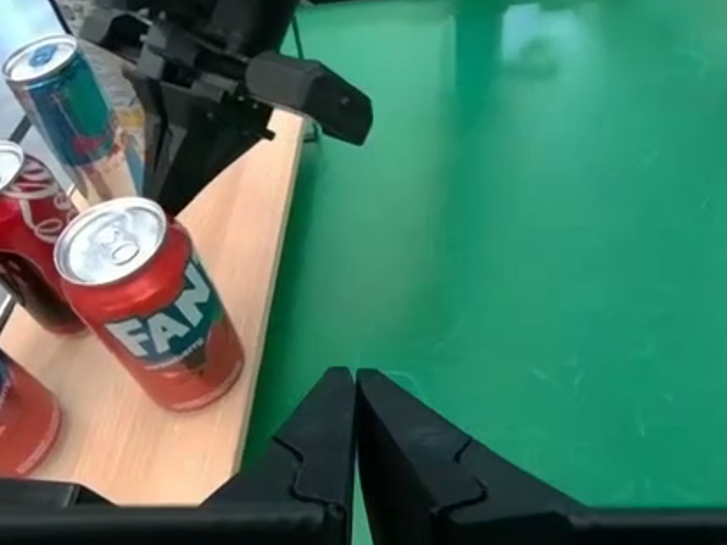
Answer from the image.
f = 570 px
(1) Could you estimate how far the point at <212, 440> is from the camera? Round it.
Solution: around 30 centimetres
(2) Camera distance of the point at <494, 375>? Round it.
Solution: around 36 centimetres
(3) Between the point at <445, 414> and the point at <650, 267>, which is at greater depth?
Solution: the point at <650, 267>
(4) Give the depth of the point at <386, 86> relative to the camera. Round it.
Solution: around 58 centimetres
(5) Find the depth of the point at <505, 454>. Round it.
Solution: around 32 centimetres
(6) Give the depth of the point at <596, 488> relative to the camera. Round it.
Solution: around 31 centimetres
